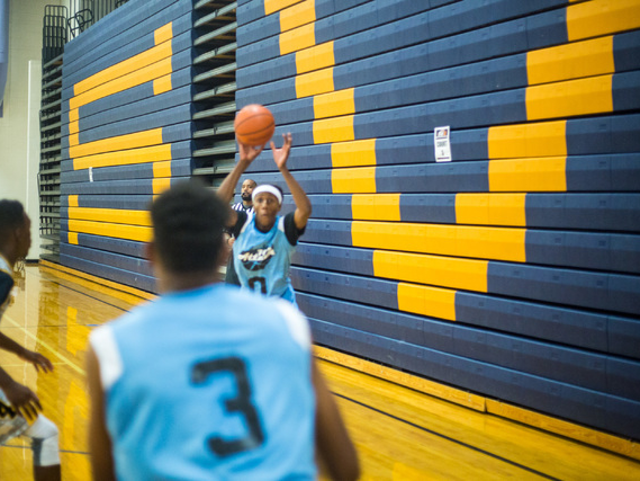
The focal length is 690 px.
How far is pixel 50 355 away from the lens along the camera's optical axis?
665 cm

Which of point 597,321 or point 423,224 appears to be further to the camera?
point 423,224

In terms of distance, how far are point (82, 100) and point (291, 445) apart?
43.4 feet

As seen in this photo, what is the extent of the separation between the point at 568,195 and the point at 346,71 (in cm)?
250

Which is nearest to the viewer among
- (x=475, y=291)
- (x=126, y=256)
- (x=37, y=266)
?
(x=475, y=291)

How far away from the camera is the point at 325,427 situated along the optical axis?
1.30 metres

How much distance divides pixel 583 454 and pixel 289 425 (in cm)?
344

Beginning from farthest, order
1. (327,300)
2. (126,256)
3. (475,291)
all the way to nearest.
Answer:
(126,256) > (327,300) > (475,291)

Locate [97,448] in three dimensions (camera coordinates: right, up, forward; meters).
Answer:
(-0.40, -0.37, 1.22)

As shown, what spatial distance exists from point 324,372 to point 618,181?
302cm

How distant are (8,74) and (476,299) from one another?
1721 cm

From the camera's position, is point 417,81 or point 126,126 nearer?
point 417,81

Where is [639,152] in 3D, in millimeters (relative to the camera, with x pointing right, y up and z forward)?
(1855, 510, 4026)

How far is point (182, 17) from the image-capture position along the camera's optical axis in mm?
9215

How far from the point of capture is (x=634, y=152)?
405 cm

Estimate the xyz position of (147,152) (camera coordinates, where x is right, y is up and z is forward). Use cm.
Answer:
(-260, 132, 1034)

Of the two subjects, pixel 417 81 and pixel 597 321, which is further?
pixel 417 81

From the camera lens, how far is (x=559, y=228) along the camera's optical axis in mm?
4466

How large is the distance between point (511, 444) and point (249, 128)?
2.72 m

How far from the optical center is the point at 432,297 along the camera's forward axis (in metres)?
5.32

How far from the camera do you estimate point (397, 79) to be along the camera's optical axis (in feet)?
18.4

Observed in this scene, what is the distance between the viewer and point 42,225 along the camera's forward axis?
16.6m

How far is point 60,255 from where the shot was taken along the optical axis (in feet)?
48.4
